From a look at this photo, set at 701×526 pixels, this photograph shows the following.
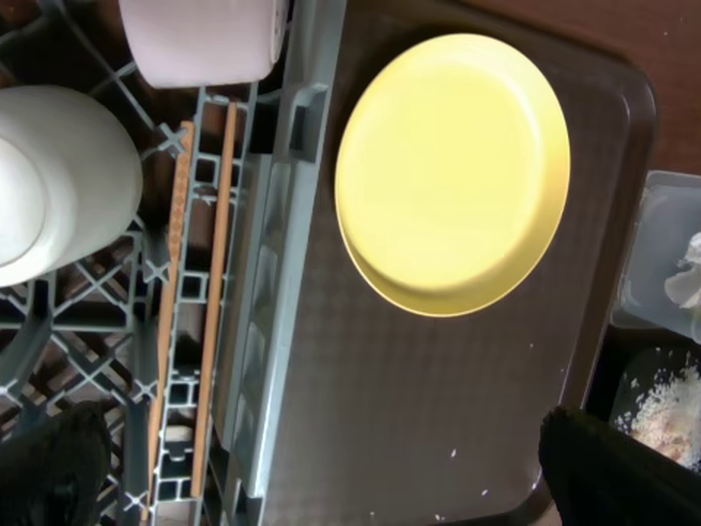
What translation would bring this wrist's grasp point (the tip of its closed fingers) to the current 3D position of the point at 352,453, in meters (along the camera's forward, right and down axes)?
(0.264, 0.008, 0.110)

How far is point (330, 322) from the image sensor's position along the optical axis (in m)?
0.33

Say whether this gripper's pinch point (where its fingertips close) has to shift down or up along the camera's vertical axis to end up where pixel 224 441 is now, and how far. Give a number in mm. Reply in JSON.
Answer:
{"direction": "down", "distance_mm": 65}

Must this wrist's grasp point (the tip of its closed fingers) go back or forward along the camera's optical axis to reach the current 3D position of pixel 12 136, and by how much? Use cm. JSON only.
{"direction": "forward", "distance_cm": 3.5}

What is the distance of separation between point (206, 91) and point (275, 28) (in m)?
0.09

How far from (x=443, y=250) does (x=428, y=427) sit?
144 millimetres

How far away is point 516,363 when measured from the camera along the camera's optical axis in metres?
0.40

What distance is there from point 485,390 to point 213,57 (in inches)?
12.99

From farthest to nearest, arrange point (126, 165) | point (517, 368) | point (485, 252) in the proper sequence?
point (517, 368) > point (485, 252) > point (126, 165)

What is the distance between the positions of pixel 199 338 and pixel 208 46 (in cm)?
17.2

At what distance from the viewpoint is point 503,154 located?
34.7 cm

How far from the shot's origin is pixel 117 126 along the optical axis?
20.1 cm

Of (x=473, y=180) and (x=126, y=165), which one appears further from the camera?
(x=473, y=180)

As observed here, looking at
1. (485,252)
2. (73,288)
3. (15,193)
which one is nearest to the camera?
(15,193)

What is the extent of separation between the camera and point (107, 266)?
24.9 centimetres

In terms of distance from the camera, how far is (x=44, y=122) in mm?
144

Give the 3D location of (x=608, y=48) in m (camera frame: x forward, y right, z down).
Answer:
(0.372, 0.196, -0.163)

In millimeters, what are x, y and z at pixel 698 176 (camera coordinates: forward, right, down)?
(415, 293, -73)

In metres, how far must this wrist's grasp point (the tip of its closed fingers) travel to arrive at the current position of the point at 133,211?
0.16

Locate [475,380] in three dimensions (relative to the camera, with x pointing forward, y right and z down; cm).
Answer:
(39.1, 10.0, 9.5)

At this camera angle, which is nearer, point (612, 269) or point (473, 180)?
point (473, 180)

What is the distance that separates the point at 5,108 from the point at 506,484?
0.46 metres

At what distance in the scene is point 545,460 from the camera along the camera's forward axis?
96 mm

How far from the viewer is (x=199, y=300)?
10.68 inches

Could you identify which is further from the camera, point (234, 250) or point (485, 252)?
point (485, 252)

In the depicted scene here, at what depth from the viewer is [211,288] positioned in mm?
271

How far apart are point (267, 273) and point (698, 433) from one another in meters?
0.55
